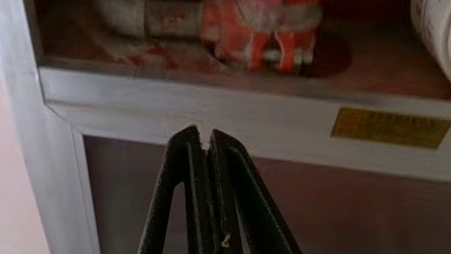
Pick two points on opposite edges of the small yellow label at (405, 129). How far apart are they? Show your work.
Real span ≈ 9.0 cm
Endpoints: (335, 121), (446, 135)
Span in pixels = sqrt((446 - 335)^2 + (135 - 121)^2) = 112 px
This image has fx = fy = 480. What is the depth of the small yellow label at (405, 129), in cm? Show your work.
Distance from the camera = focal length * real span / span in pixels = 480 * 9.0 / 112 = 38.6 cm
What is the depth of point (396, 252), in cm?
51.0
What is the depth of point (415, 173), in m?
0.420
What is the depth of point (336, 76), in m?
0.411
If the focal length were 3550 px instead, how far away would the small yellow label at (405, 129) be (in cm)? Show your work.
Distance from the camera = focal length * real span / span in pixels = 3550 * 9.0 / 112 = 285.3 cm
